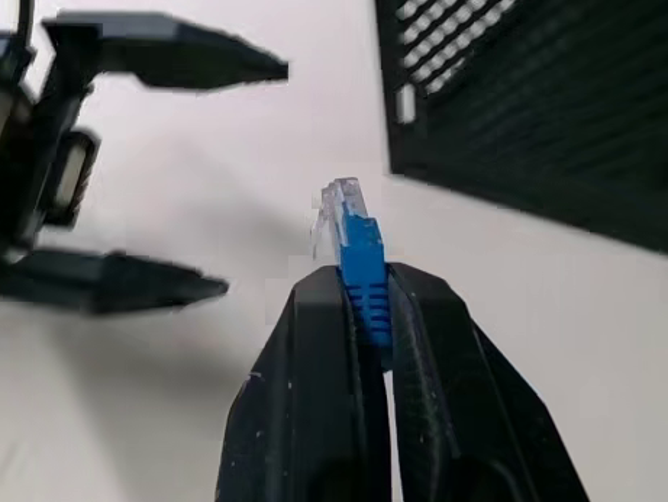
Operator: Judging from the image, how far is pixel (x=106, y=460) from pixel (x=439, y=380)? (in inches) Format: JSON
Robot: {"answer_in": 6.6}
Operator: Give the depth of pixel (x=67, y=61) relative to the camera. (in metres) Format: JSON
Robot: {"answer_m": 0.179}
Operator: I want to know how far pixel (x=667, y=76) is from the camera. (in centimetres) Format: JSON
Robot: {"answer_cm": 17.7}
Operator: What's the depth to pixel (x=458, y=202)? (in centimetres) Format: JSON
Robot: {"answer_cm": 26.3}
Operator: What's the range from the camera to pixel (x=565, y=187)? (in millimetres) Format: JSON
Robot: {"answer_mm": 225}
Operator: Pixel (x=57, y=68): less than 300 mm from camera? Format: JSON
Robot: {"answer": true}
